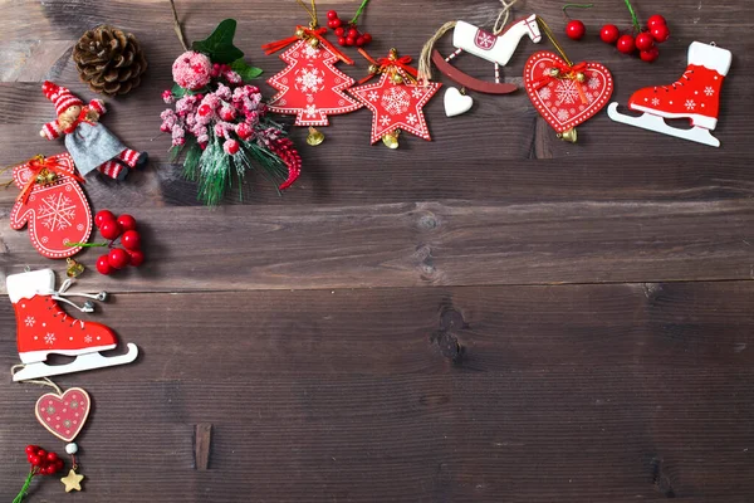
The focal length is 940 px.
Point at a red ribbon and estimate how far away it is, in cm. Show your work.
Position in the image: (307, 35)
Endpoints: (264, 44), (352, 59)
Size in pixels = √((352 − 264)² + (59 − 44)²) = 89 px
Real size ≈ 6.6 cm
Distance = focal length × real size / size in pixels = 940 × 6.6 / 89 = 69.7 cm
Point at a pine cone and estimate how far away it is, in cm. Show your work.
Position in the image: (109, 60)
Endpoints: (79, 39), (140, 82)
Size in pixels = √((140 − 79)² + (82 − 39)²) = 75 px
Real size ≈ 5.3 cm
Distance = focal length × real size / size in pixels = 940 × 5.3 / 75 = 66.4 cm
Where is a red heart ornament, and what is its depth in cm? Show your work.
Position in the image: (566, 91)
Endpoints: (524, 78), (606, 102)
Size in pixels = √((606 − 524)² + (102 − 78)²) = 85 px
Real size ≈ 6.3 cm
Distance = focal length × real size / size in pixels = 940 × 6.3 / 85 = 69.7 cm
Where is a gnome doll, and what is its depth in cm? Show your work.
Position in the image: (88, 135)
Endpoints: (42, 88), (127, 174)
Size in pixels = √((127 − 42)² + (174 − 88)²) = 121 px
Real size ≈ 8.7 cm
Distance = focal length × real size / size in pixels = 940 × 8.7 / 121 = 67.6 cm
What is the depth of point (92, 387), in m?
0.67
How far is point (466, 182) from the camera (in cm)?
68.4
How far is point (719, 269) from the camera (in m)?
0.68
